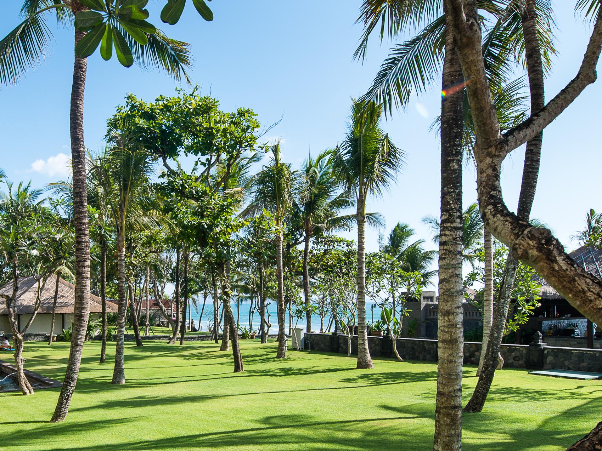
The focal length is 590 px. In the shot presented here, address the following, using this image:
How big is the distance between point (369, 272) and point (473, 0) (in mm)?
22425

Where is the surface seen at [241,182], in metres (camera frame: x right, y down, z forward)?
(-2.78, -1.82, 26.13)

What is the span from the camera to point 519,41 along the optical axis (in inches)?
485

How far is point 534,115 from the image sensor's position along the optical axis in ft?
13.8

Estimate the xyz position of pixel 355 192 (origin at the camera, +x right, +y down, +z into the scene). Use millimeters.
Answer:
(1774, -1101, 22371)

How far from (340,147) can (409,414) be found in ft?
40.1

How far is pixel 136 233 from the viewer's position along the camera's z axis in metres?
23.4

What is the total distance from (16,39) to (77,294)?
17.1 ft

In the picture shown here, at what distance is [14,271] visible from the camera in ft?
45.0

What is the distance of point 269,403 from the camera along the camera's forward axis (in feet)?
38.4

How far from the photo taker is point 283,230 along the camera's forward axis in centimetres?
2225

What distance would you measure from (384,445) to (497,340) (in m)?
4.09

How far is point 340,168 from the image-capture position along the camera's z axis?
838 inches

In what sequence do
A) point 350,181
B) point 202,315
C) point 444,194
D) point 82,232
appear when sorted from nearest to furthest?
point 444,194 < point 82,232 < point 350,181 < point 202,315

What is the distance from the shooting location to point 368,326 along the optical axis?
2713cm

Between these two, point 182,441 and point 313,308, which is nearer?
point 182,441

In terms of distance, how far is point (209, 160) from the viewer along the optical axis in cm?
1971

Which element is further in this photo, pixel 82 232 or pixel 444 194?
pixel 82 232

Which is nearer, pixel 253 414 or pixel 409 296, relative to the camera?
pixel 253 414

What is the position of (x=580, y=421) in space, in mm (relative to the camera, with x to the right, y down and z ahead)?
(4314, 3167, 10215)

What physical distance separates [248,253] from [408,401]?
45.3 feet

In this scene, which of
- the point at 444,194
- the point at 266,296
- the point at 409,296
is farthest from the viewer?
the point at 266,296

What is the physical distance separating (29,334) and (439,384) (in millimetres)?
36192
